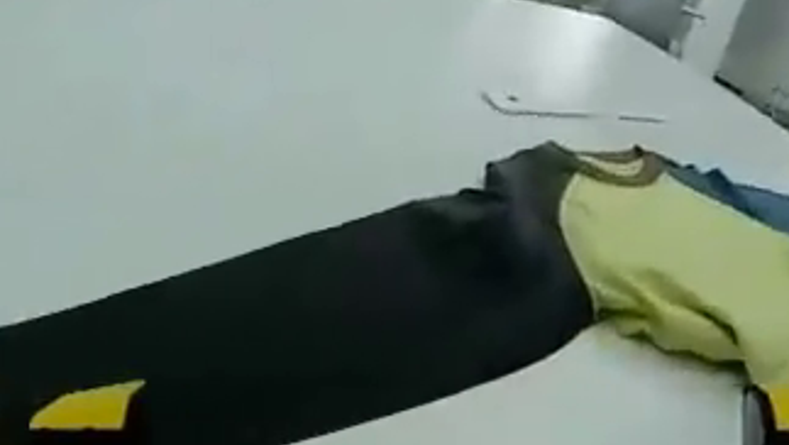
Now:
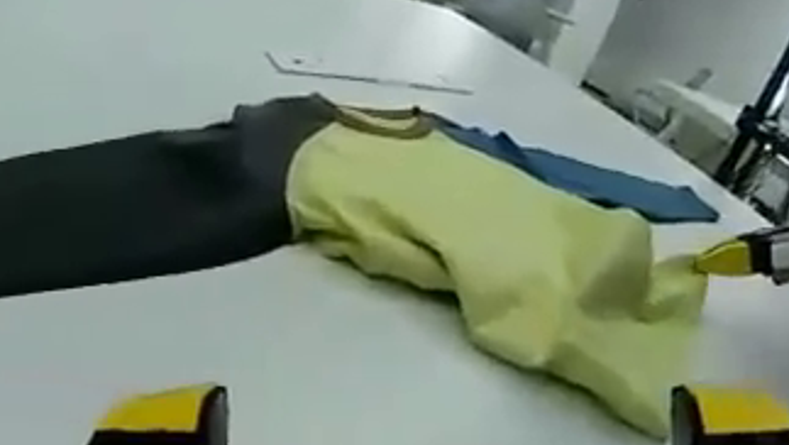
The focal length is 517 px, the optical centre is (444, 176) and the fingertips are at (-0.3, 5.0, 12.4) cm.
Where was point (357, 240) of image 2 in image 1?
[656, 318]
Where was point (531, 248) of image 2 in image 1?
[779, 303]
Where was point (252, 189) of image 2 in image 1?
[545, 268]
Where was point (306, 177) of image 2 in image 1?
[591, 250]
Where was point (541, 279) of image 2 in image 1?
out of view
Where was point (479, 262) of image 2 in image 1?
[755, 327]
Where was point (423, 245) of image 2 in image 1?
[711, 317]
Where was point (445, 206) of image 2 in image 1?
[702, 265]
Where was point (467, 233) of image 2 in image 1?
[732, 295]
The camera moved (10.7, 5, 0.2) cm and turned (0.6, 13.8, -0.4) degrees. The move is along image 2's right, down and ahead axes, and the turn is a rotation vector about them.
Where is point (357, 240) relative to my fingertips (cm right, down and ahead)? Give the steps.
Same point in image 1: (656, 318)
Lens distortion: too large to triangulate
Depth by eye ≈ 30.0 cm
Right of the camera = (x − centre x) × depth ÷ focal length = (357 − 444) × 30.0 ÷ 517 = -5.0 cm
Down from the camera = (y − centre y) × depth ÷ focal length = (240 − 176) × 30.0 ÷ 517 = 3.7 cm
From the fingertips = (right, down, depth) − fingertips = (-5.0, 3.7, 30.0) − (-0.3, 5.0, 12.4) = (-4.7, -1.3, 17.6) cm
Is that point where the fingertips would close? no
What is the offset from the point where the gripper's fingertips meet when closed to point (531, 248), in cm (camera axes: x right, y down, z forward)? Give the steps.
Same point in image 1: (779, 303)
Lens distortion: too large to triangulate
Depth by eye ≈ 38.0 cm
Right of the camera = (x − centre x) × depth ÷ focal length = (531 − 444) × 38.0 ÷ 517 = 6.4 cm
Down from the camera = (y − centre y) × depth ÷ focal length = (248 − 176) × 38.0 ÷ 517 = 5.3 cm
From the fingertips = (right, down, depth) − fingertips = (6.4, 5.3, 38.0) − (-0.3, 5.0, 12.4) = (6.7, 0.3, 25.6) cm
Is that point where the fingertips would close? no
